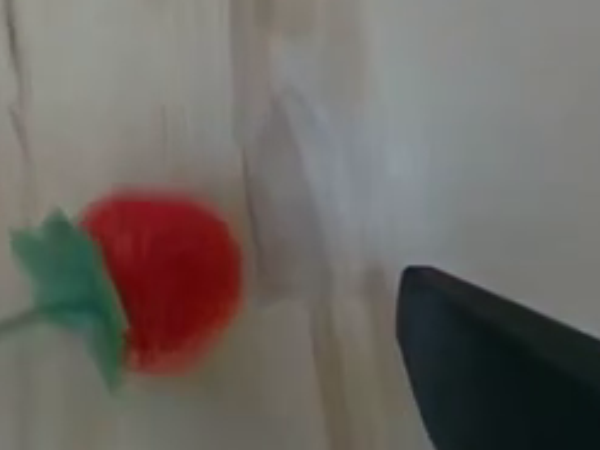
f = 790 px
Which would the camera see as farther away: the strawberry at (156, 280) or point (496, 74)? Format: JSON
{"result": "point (496, 74)"}

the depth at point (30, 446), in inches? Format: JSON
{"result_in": 4.7}

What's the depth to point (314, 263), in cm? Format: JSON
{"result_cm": 12.7}

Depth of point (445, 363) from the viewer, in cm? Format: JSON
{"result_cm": 10.1}

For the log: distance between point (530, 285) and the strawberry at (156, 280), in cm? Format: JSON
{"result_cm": 5.8}

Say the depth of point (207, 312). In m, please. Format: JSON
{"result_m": 0.113}

